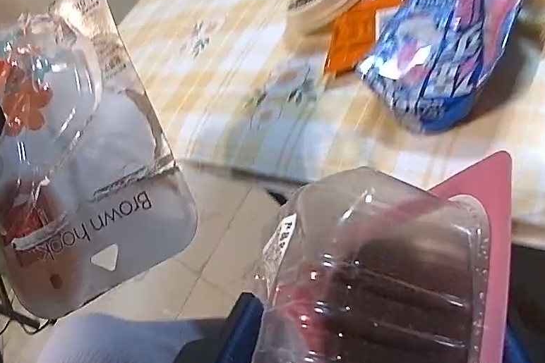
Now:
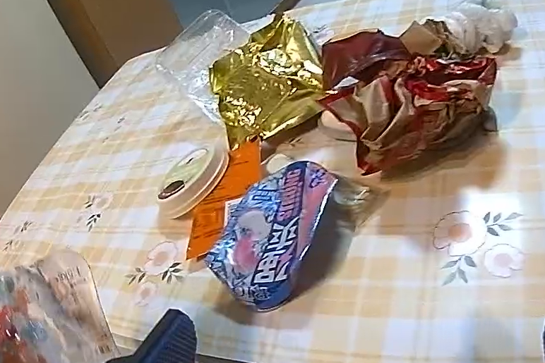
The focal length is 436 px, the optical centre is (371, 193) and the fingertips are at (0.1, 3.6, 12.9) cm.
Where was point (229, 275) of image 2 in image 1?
[389, 88]
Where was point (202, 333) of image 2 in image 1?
[342, 159]
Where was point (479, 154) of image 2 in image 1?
out of view
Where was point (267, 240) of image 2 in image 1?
[439, 49]
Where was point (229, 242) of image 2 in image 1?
[387, 50]
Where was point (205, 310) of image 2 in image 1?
[346, 133]
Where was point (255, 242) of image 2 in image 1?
[424, 51]
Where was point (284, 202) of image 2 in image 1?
[459, 9]
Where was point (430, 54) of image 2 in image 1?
out of view
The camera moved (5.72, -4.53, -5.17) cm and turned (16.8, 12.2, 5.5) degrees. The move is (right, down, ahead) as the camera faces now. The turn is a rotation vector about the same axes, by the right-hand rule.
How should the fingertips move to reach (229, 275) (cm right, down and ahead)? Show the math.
Same point in image 1: (389, 88)
Lens distortion: too large to triangulate
Depth: about 29.9 cm
Right of the camera: about -10.2 cm
Down from the camera: about 6.0 cm
From the fingertips = (right, down, depth) - fingertips = (-10.2, 6.0, 29.9) - (0.1, 3.6, 12.9) = (-10.3, 2.4, 17.0) cm
Between the fingers? no
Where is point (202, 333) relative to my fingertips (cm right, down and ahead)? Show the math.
Same point in image 1: (342, 159)
Lens distortion: too large to triangulate
Depth: about 30.0 cm
Right of the camera: about -12.8 cm
Down from the camera: about 10.7 cm
From the fingertips = (right, down, depth) - fingertips = (-12.8, 10.7, 30.0) - (0.1, 3.6, 12.9) = (-12.9, 7.1, 17.1) cm
Between the fingers? no
